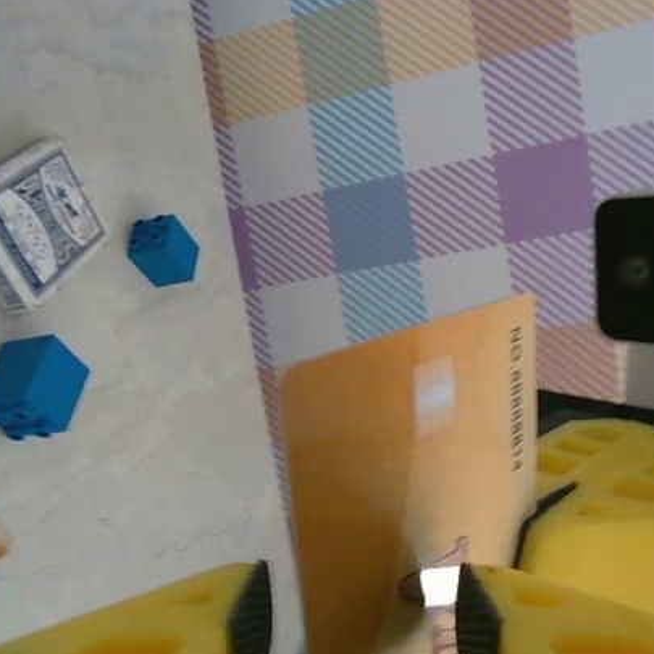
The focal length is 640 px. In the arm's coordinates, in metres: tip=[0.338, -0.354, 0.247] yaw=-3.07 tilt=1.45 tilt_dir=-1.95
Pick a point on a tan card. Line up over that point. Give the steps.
Tan card: at (399, 486)
Spot straight below the gripper: (364, 597)
Error right in the image: about -0.013 m, ignoring height (the point only appears right of the landing spot because of the viewpoint)
Error up in the image: about 0.010 m
Image right, in the arm's axes = (cos(yaw), sin(yaw)) = (cos(-3.07), sin(-3.07)) = (-0.997, -0.072)
Image up, in the arm's axes = (-sin(yaw), cos(yaw)) = (0.072, -0.997)
Move = error right * image right + error up * image up = -0.013 * (-0.997, -0.072) + 0.010 * (0.072, -0.997) = (0.014, -0.009) m
Goal = tip + move = (0.338, -0.354) + (0.014, -0.009) = (0.352, -0.363) m
Length of the move = sqrt(0.014^2 + (-0.009)^2) = 0.017 m
Already lined up (within 0.02 m)? 0.017 < 0.02, so yes
